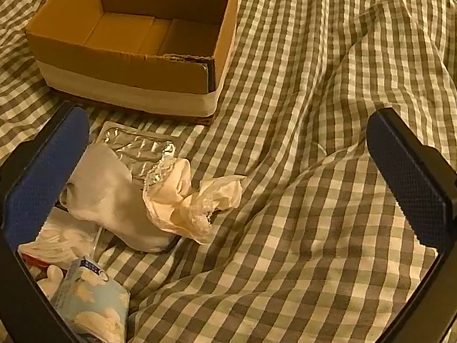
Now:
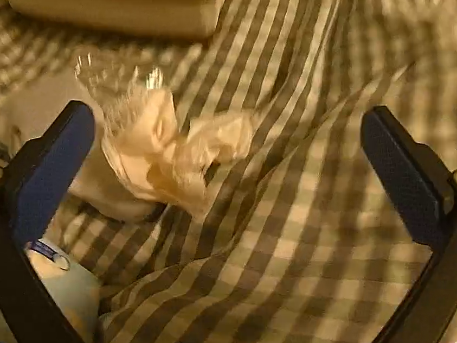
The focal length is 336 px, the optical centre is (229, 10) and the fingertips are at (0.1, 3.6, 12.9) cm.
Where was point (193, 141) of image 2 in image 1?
[203, 194]
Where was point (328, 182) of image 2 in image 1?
[292, 222]
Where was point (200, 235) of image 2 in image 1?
[204, 262]
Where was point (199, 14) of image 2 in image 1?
[202, 102]
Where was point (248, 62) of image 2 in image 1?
[239, 139]
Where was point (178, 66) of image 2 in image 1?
[185, 140]
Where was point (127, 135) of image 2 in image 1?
[160, 189]
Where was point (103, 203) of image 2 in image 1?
[133, 237]
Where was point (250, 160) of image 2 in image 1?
[240, 209]
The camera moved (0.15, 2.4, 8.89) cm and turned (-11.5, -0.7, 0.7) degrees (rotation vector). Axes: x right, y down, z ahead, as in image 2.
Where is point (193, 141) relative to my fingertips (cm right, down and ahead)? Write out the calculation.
Match in image 1: (203, 194)
Lens distortion: too large to triangulate
Depth ≈ 16.9 cm
Right of the camera ≈ -1.9 cm
Down from the camera ≈ 7.0 cm
Offset = (right, down, depth) - fingertips = (-1.9, 7.0, 16.9) - (0.1, 3.6, 12.9) = (-2.0, 3.4, 4.0) cm
Between the fingers? no
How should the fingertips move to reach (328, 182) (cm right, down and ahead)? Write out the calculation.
Match in image 1: (292, 222)
Lens distortion: too large to triangulate
Depth ≈ 15.5 cm
Right of the camera ≈ 5.2 cm
Down from the camera ≈ 9.1 cm
Offset = (right, down, depth) - fingertips = (5.2, 9.1, 15.5) - (0.1, 3.6, 12.9) = (5.1, 5.5, 2.6) cm
Between the fingers? no
